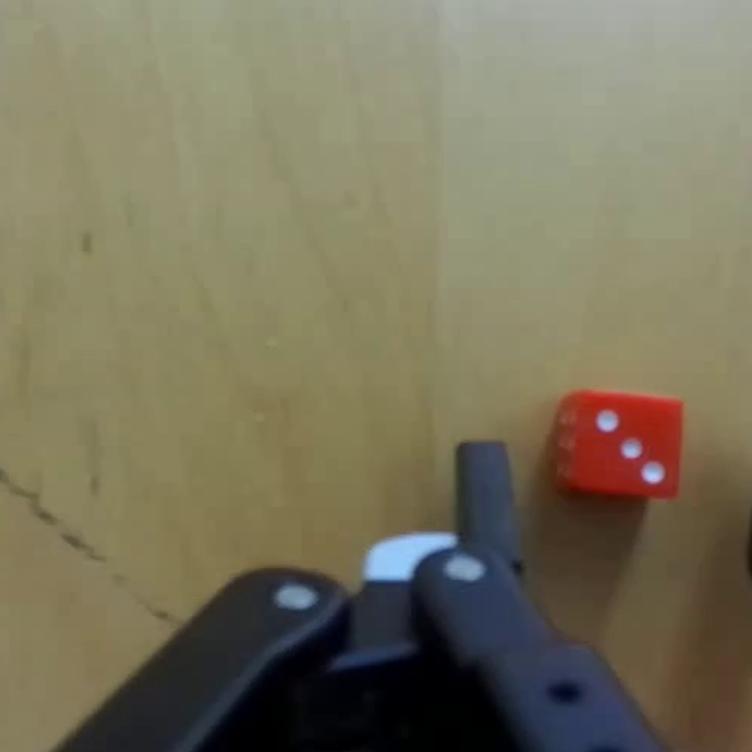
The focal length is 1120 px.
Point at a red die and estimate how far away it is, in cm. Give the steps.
Location: (621, 443)
Opposite edges: (552, 439), (681, 450)
Apparent span = sqrt((681 - 552)^2 + (450 - 439)^2) = 129 px
Actual span ≈ 1.9 cm
Depth = focal length * actual span / apparent span = 1120 * 1.9 / 129 = 16.5 cm
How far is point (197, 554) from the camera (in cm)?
17.1
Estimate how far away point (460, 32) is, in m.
0.180
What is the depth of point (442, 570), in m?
0.125
